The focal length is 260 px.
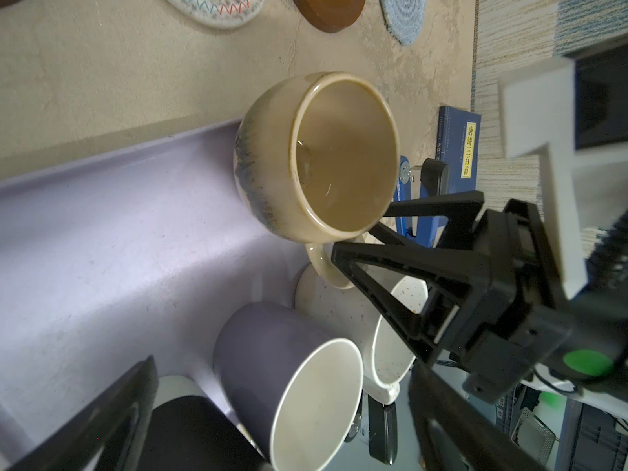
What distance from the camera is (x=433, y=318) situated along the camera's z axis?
0.158m

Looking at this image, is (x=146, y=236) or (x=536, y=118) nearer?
(x=536, y=118)

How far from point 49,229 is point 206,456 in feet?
0.449

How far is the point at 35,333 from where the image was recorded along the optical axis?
12.6 cm

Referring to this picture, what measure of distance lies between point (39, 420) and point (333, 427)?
18.2 centimetres

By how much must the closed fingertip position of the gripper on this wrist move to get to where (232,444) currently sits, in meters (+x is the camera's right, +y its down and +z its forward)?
(-0.034, 0.059, 0.046)

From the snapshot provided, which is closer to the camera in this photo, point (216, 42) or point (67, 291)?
point (67, 291)

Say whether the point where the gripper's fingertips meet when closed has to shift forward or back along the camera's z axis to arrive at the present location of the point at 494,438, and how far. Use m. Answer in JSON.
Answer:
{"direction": "back", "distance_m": 0.026}

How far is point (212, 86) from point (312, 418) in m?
0.236

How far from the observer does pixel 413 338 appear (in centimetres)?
16.3

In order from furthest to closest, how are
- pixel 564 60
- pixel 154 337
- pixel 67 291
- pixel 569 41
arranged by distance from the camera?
pixel 569 41 → pixel 154 337 → pixel 67 291 → pixel 564 60

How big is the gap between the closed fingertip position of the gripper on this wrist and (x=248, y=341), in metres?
0.099

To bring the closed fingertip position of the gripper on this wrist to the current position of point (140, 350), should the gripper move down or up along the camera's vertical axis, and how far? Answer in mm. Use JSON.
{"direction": "down", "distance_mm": 24}

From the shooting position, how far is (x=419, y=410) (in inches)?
3.82

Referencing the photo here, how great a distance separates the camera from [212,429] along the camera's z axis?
145 millimetres

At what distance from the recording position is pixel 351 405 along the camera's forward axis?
0.668 feet

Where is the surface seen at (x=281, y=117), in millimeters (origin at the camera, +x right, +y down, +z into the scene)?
(-16, -54, 125)

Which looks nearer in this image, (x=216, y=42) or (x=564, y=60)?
(x=564, y=60)

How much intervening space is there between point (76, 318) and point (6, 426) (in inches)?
2.22

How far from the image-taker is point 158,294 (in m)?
0.169

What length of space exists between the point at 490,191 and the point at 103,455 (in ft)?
2.313

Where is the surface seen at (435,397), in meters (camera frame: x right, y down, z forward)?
(0.037, 0.047, 0.088)

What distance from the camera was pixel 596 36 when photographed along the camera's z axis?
1.452ft

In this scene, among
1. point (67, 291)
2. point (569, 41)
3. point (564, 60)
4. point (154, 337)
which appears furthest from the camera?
point (569, 41)

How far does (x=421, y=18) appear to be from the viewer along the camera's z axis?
34.4 cm

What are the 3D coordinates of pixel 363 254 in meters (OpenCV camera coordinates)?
(0.030, 0.011, 0.169)

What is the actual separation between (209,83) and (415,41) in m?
0.307
